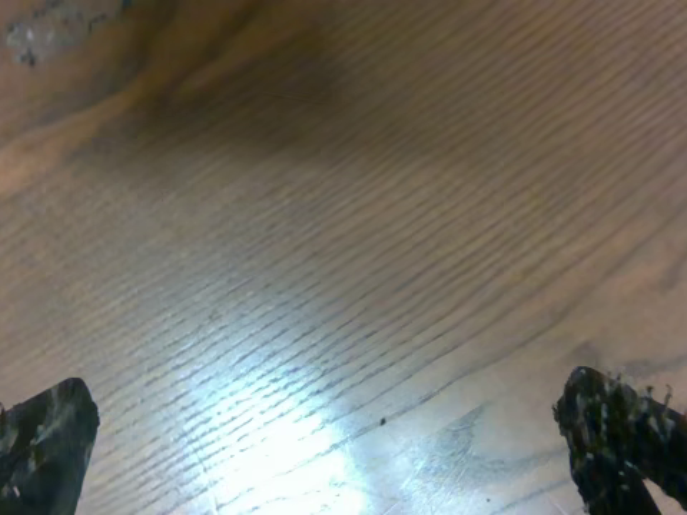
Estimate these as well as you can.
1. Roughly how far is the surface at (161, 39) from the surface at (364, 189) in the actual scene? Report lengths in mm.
98 mm
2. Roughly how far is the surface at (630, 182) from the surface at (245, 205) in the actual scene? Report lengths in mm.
169 mm
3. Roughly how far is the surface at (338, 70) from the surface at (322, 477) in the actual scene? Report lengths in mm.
176 mm
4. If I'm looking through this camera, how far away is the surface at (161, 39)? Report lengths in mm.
172 mm
